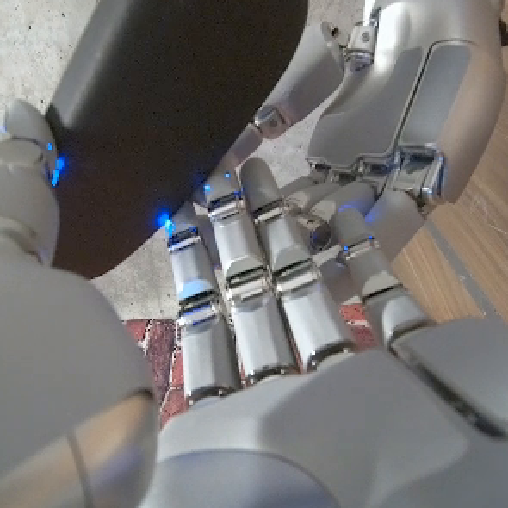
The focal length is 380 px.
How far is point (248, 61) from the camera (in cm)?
11.4
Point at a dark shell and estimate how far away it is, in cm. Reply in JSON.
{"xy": [167, 81], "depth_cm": 10.9}
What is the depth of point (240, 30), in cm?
10.7
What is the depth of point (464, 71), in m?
0.157
